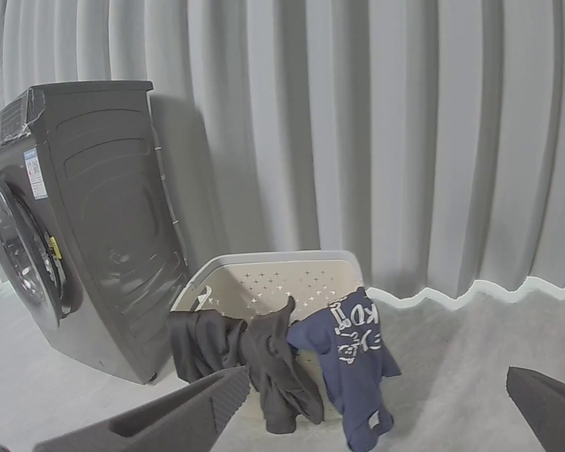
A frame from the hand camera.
Q1. distance from camera to the cream laundry basket at pixel x=270, y=277?
A1. approx. 72.9 cm

Q2. Estimate how far from the lens the black garment at pixel x=247, y=351 is.
A2. approx. 47.0 cm

Q3. Is point x=436, y=40 in front of the navy printed garment at pixel x=353, y=354, as seen from the camera?
A3. no

Q4. From the camera's point of view, which is nearer: point x=465, y=426 or point x=209, y=201?
A4. point x=465, y=426

